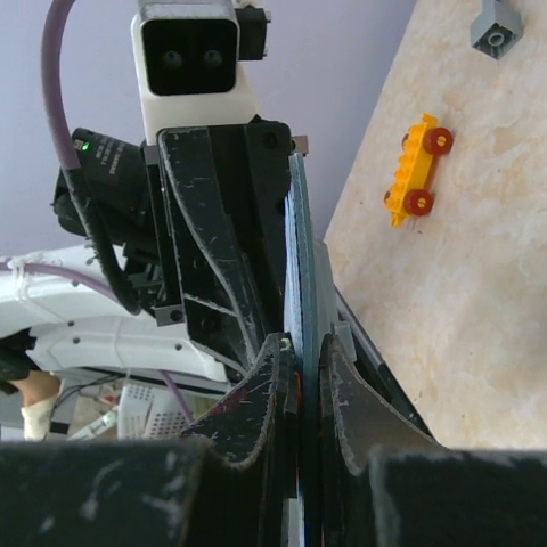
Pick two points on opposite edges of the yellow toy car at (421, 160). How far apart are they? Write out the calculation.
Real size ≈ 11.5 cm
Opposite edges: (400, 225), (435, 118)
Size in pixels = √((435 - 400)² + (225 - 118)²) = 113 px
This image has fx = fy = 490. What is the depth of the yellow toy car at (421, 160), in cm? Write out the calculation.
Distance = focal length · real size / size in pixels = 490 · 11.5 / 113 = 49.9 cm
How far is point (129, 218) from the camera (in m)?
0.295
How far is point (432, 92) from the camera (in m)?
0.563
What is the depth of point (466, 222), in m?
0.442
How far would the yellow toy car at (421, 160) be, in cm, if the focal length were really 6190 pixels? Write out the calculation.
Distance = focal length · real size / size in pixels = 6190 · 11.5 / 113 = 630.0 cm
